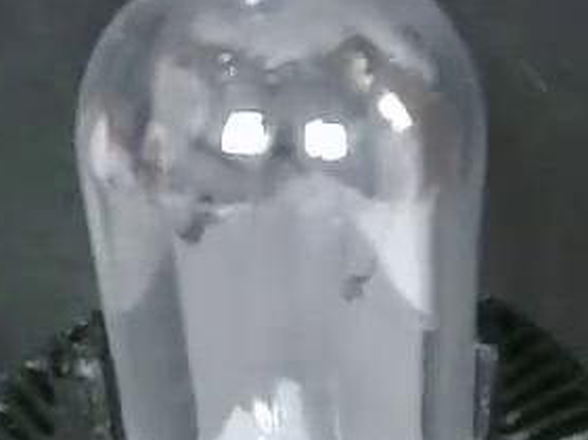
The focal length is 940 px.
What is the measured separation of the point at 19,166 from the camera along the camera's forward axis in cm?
13.2

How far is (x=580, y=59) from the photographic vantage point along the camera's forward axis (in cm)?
11.2

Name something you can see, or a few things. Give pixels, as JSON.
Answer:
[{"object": "uncapped clear bottle", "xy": [277, 206]}]

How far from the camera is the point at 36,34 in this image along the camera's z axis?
123mm

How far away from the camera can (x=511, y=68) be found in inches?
4.48

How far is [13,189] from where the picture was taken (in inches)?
5.28

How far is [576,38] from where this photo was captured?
111 millimetres

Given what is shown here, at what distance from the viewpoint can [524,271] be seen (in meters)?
0.125
